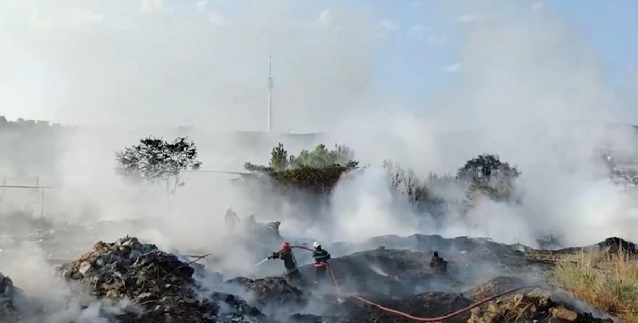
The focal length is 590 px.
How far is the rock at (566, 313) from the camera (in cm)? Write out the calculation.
Endpoints: (551, 310), (576, 319)
Physical size ≈ 37.3 cm
Size in pixels = √((576 - 551)² + (319 - 310)²) = 27 px
Distance from the camera = focal length · physical size / size in pixels = 590 · 37.3 / 27 = 815.1 cm
